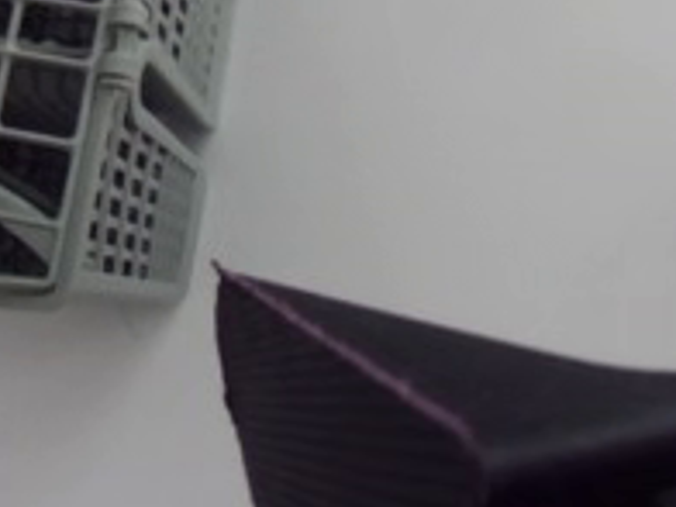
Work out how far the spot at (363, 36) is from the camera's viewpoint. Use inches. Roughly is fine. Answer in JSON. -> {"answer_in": 11}
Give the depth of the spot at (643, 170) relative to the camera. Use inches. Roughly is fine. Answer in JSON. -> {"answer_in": 11}
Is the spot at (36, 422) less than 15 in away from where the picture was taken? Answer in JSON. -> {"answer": true}
